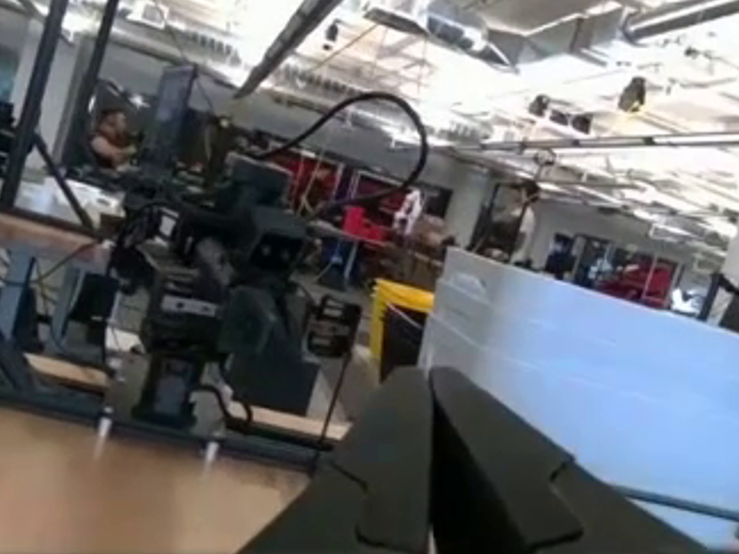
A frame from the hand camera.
pixel (685, 215) depth: 531.6 cm
pixel (614, 530) distance from viewpoint: 6.1 cm
depth of pixel (530, 169): 550.2 cm
more distant of pixel (39, 502) / pixel (153, 420): Pixel (153, 420)
distant one of pixel (482, 99), pixel (167, 363): Pixel (482, 99)
true distance pixel (530, 169) to pixel (482, 99): 62.8 cm
